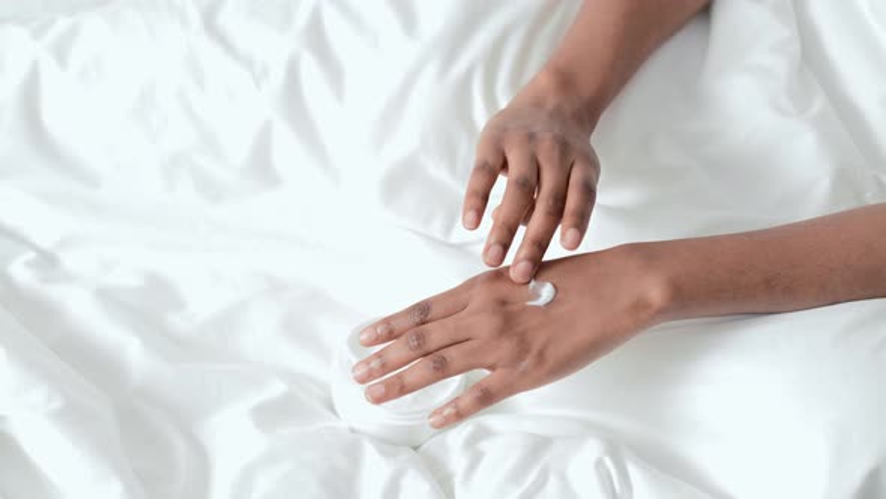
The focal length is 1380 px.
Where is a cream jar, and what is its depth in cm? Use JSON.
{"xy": [391, 412], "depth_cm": 80.3}
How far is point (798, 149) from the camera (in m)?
0.908
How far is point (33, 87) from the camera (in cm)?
95.6
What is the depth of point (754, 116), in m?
0.926
